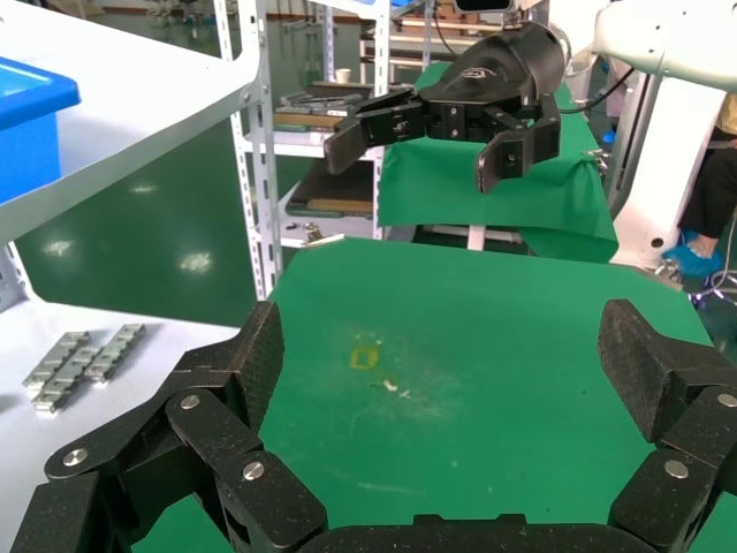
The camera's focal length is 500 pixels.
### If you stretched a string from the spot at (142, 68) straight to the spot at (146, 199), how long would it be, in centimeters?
About 224.8 centimeters apart.

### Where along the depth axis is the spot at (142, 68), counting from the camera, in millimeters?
Close to 524 millimeters.

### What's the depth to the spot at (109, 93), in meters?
Somewhere near 0.466 meters.

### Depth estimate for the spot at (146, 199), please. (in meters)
I'd say 2.588 meters.

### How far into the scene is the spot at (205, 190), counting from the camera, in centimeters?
Around 270.1 centimeters.

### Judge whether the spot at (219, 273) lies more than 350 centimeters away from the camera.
nope

